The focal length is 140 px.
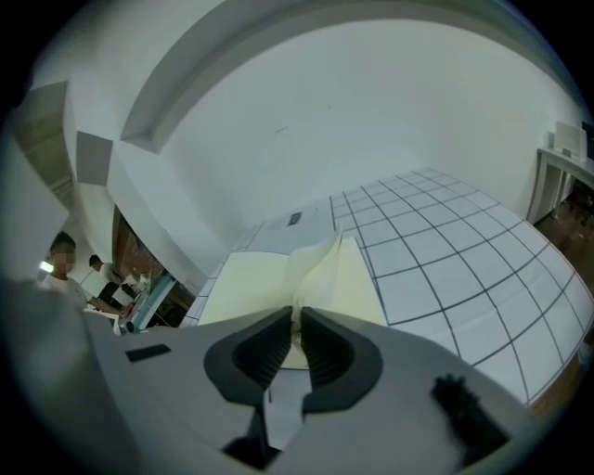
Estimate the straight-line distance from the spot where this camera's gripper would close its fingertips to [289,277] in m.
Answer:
0.13

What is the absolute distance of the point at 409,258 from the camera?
17.6 cm

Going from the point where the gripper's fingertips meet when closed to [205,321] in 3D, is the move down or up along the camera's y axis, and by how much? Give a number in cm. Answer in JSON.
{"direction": "down", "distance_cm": 12.3}

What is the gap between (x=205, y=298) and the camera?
318mm

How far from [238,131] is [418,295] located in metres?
0.63

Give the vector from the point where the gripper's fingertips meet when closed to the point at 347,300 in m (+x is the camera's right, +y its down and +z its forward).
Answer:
(0.073, 0.033, 0.066)

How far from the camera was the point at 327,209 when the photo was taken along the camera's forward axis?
42.9cm

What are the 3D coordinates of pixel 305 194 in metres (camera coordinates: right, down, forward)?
(0.029, -0.160, 0.520)

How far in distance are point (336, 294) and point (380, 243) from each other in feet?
0.40

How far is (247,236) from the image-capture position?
1.813 ft

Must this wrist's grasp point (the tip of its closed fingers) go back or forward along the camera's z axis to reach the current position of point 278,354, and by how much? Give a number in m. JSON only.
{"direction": "back", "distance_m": 0.026}

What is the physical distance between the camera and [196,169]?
501mm

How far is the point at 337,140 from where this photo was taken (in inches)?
15.61

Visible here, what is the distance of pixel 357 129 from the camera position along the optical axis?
14.35 inches

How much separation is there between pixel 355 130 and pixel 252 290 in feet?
1.74

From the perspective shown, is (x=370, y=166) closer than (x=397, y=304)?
No

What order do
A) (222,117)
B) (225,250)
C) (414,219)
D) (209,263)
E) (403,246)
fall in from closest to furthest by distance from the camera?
1. (403,246)
2. (414,219)
3. (222,117)
4. (209,263)
5. (225,250)

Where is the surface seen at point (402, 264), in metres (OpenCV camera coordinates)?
(0.152, 0.042, 0.175)

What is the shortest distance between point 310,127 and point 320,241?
370mm

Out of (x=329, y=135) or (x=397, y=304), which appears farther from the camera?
(x=329, y=135)

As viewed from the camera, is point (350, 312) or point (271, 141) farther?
point (271, 141)

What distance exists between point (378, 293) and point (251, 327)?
16.2 centimetres

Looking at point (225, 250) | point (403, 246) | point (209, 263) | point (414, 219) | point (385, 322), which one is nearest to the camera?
point (385, 322)

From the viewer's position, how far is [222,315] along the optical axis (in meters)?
0.22

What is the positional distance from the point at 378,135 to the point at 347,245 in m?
0.40

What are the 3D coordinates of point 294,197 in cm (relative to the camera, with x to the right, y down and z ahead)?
(-1.3, -15.2, 53.2)

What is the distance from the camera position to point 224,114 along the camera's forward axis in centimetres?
37.1
